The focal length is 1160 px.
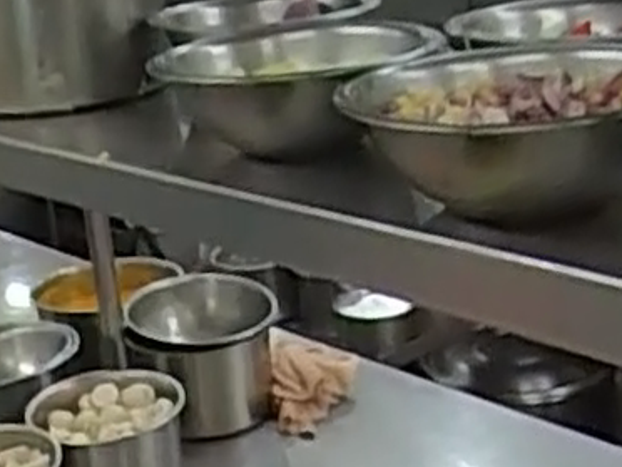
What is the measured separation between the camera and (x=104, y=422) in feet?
3.727

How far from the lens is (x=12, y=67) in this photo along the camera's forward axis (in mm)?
773

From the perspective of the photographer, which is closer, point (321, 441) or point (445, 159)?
point (445, 159)

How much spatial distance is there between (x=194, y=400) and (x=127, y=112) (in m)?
0.580

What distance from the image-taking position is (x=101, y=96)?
30.63 inches

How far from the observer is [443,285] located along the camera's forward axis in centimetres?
49.0

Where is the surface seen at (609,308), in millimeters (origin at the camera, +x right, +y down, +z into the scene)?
(107, 27, 426)

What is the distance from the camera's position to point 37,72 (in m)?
0.756

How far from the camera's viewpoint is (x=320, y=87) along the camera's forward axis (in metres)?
0.546

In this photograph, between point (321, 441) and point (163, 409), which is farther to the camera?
point (321, 441)

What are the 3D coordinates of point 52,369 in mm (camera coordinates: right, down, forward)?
(-280, 147, 1236)

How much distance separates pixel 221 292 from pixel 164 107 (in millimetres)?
657

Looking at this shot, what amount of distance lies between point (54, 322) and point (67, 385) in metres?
0.153

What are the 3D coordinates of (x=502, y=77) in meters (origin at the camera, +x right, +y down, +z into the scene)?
(0.089, -0.073, 0.552)

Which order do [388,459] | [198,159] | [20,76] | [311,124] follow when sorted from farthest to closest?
[388,459] → [20,76] → [198,159] → [311,124]

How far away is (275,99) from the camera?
570mm

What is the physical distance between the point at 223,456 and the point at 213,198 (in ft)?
2.245

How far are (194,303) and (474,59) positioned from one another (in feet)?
2.832

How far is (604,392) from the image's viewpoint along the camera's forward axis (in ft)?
6.725

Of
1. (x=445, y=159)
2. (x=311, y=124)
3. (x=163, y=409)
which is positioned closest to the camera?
(x=445, y=159)

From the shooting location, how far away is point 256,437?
1.248m

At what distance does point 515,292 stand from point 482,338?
1.693 meters
